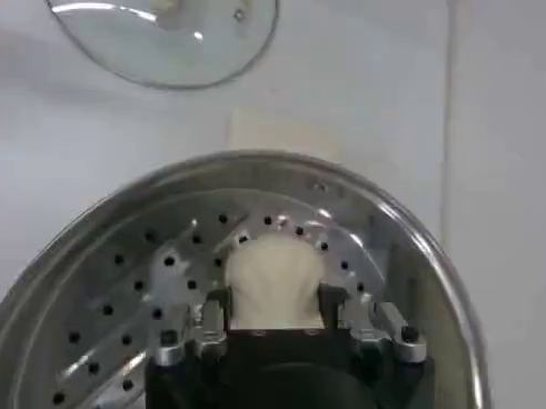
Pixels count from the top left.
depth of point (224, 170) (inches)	8
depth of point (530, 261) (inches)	21
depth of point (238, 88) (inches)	18
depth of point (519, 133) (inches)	22
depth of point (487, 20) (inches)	23
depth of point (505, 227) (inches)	21
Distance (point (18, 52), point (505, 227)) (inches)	26
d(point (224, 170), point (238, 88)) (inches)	11
